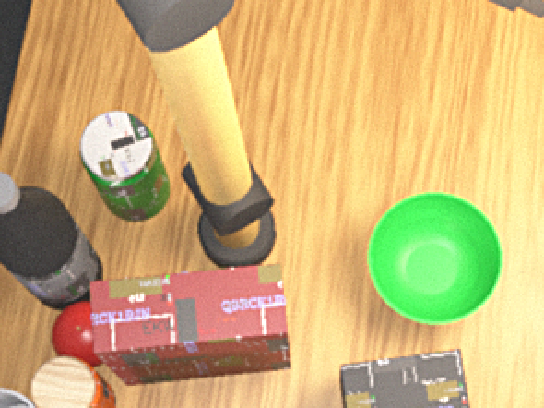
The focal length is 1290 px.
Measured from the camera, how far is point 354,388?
1218mm

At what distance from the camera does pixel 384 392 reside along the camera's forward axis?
121.6 cm

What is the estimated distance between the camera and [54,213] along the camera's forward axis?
1.14 meters

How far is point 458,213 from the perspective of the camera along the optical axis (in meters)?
1.31

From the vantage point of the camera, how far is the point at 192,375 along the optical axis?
127.9cm

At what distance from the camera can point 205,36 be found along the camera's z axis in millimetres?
807

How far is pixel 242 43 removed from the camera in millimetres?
1403

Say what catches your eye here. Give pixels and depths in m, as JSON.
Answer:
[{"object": "box", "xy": [190, 324], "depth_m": 1.112}, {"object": "jar", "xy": [126, 165], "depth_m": 1.209}]

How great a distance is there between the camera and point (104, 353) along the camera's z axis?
43.94 inches
